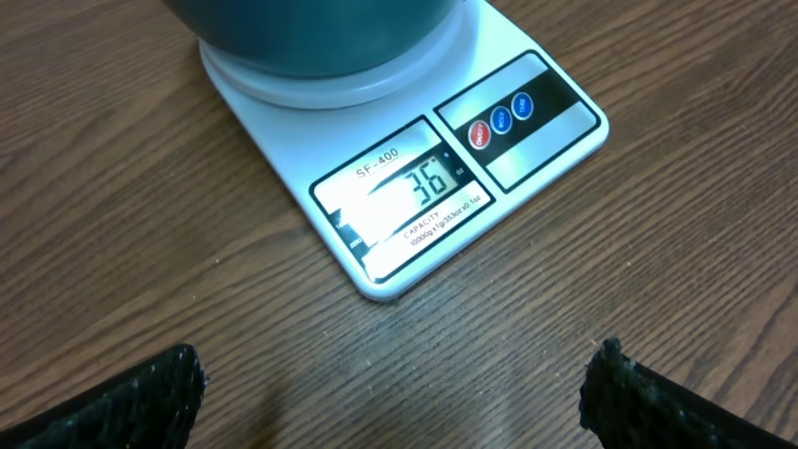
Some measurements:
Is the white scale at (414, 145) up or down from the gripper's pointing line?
Move up.
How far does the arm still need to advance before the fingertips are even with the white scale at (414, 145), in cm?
Looks like 11.9cm.
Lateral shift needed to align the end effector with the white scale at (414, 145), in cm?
Something like 0.7cm right.
